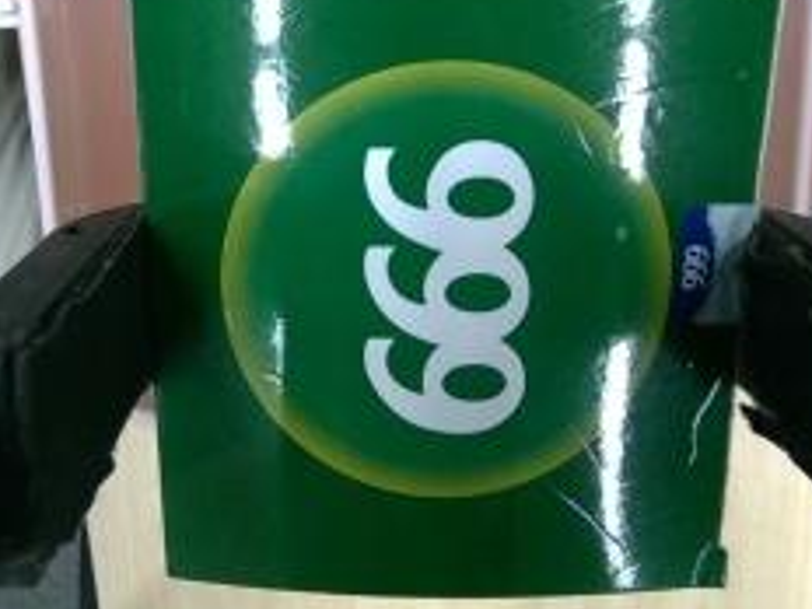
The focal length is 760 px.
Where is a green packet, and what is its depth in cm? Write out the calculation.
Pixel: (453, 92)
Edges: (152, 253), (712, 253)
Size in pixels = 712 - 152 = 560 px
Physical size ~ 6.6 cm
Distance from the camera = focal length * physical size / size in pixels = 760 * 6.6 / 560 = 9.0 cm
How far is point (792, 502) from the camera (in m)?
0.314
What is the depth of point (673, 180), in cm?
8.6
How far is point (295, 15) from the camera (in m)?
0.083
